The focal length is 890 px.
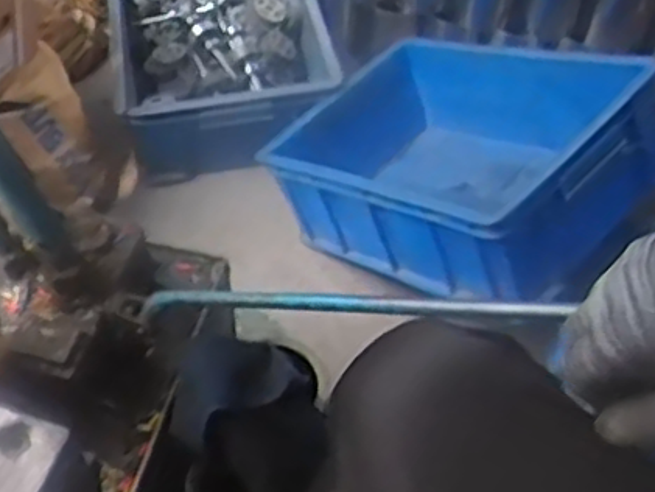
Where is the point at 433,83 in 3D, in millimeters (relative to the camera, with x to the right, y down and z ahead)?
(136, -210, 1173)

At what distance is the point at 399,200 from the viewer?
3.095 feet

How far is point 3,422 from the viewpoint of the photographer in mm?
547

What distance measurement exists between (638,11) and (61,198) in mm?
833

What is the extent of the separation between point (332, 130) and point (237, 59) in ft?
0.54

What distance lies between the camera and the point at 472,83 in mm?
1146

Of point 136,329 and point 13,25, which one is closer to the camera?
point 136,329

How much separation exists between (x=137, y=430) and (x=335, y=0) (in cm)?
74.0

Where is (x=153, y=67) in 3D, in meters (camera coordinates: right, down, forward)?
(-0.251, -0.256, 1.278)

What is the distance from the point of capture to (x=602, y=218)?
37.09 inches

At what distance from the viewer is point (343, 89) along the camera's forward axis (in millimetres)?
1185

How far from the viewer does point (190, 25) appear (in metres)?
1.26

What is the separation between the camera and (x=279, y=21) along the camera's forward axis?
4.221 ft

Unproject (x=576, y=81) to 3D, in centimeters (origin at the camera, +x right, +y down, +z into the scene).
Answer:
(28.7, -18.9, 106.0)

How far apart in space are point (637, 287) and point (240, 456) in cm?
38.6

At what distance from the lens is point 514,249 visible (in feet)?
2.93

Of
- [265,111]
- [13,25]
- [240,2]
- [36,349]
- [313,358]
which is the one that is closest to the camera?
[36,349]

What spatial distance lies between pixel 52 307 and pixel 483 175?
2.086 feet

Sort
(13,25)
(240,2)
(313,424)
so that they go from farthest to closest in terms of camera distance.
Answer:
(240,2), (13,25), (313,424)

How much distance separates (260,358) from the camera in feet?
2.49

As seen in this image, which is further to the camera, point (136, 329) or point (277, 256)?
point (277, 256)

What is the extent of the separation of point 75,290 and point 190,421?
0.14 m

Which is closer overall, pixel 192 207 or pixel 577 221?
pixel 577 221
